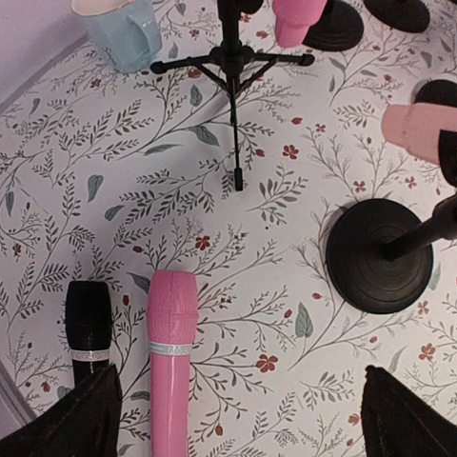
Is the black microphone at pixel column 88, row 319 leftwards compared to the claw? yes
Which way and how far, horizontally and vertically, to line the fingers up with the pink plastic microphone at pixel column 411, row 128? right 8.6 cm and up 6.9 cm
Does the blue mug at pixel column 122, row 26 appear on the left or right relative to the tool tip? left
10 cm forward along the gripper axis — would that still leave it short of the blue mug at pixel column 122, row 26? yes
vertical offset of the tripod at pixel column 232, row 56 from the tool axis in the gripper's frame? up 10.9 cm
Side offset from my fingertips to the tripod at pixel column 232, row 56? left 0.7 cm
What vertical offset, in the gripper frame, lies between the blue mug at pixel column 122, row 26 and the gripper's approach axis? up 15.0 cm
